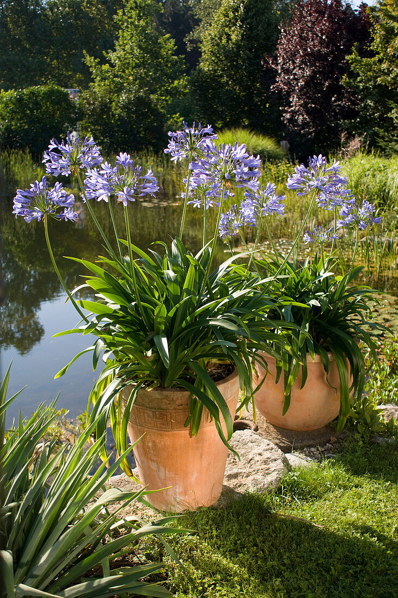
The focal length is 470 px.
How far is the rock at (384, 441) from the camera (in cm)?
267.6
